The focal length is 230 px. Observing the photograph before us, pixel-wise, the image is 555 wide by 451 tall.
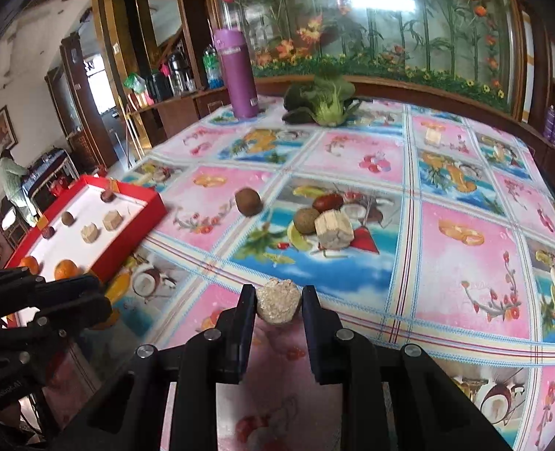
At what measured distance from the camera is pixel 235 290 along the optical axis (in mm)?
157

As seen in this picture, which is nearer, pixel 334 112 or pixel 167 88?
pixel 334 112

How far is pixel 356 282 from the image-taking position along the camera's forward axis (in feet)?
0.485

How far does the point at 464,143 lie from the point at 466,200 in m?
0.203

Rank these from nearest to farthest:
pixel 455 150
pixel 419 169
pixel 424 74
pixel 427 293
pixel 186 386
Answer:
pixel 186 386
pixel 427 293
pixel 419 169
pixel 455 150
pixel 424 74

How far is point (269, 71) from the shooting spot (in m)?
1.137

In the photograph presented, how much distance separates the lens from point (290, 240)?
185mm

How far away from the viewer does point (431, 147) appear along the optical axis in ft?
0.929

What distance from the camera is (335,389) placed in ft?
0.321

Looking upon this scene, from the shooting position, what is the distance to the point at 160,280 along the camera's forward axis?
17.1 cm

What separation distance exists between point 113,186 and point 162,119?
61.23 inches

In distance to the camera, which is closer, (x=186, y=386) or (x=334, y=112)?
(x=186, y=386)

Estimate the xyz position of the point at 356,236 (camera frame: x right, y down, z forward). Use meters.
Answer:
(0.064, 0.009, 0.178)

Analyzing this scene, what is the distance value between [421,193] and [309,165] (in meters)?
0.137

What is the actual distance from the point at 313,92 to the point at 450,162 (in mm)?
239

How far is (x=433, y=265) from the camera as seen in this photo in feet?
0.471

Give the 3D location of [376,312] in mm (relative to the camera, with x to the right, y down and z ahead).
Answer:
(64, 55, 129)
